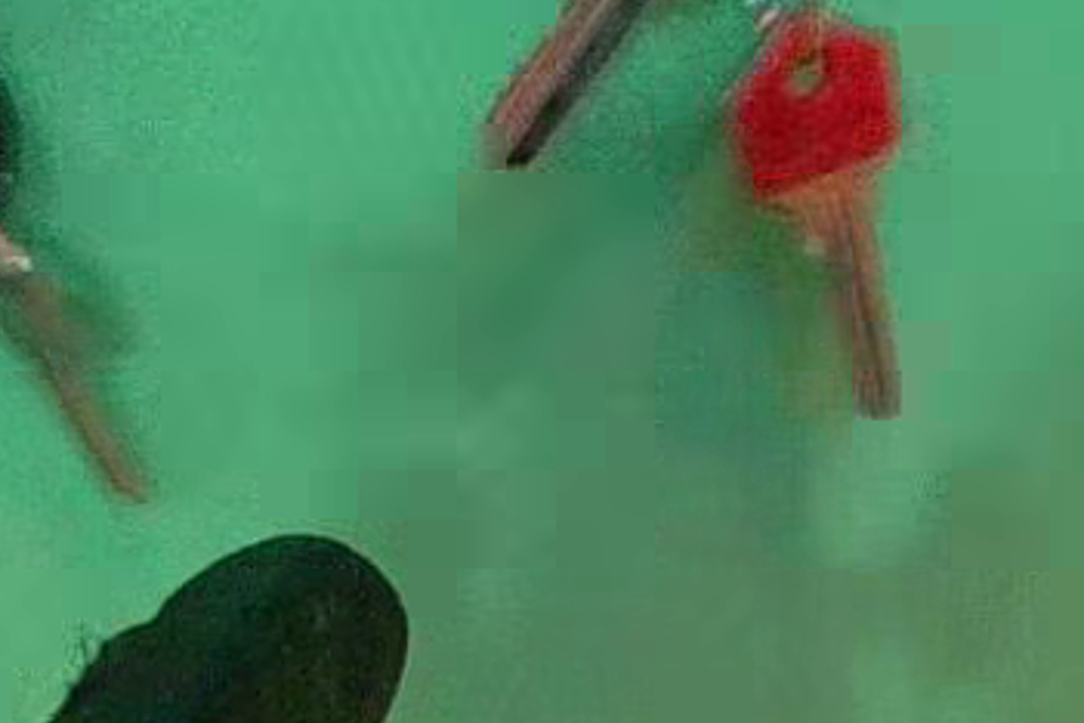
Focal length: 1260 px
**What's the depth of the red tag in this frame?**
About 132 millimeters.

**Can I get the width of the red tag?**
About 18 millimeters.

